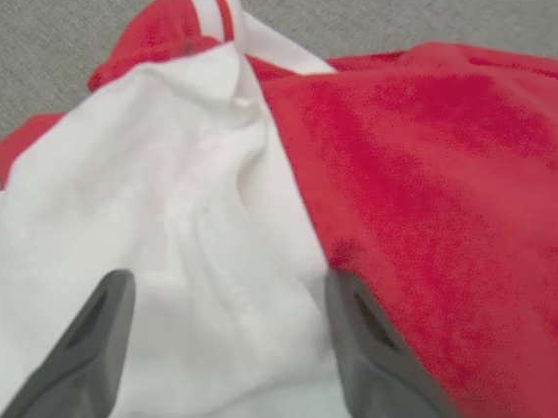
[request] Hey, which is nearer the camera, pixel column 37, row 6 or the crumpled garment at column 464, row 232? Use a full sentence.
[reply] Between pixel column 37, row 6 and the crumpled garment at column 464, row 232, the one more in the foreground is the crumpled garment at column 464, row 232.
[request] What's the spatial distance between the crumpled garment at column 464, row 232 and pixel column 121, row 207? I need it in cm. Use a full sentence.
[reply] The segment joining the crumpled garment at column 464, row 232 and pixel column 121, row 207 has a length of 7.6 cm.
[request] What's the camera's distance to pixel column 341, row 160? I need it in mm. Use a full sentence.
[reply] Pixel column 341, row 160 appears at a camera distance of 117 mm.
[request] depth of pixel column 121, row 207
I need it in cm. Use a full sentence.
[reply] Pixel column 121, row 207 has a depth from the camera of 11.0 cm.
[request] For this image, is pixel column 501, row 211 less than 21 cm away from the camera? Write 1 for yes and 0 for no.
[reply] 1
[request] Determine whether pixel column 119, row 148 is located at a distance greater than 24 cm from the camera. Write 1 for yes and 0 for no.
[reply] 0
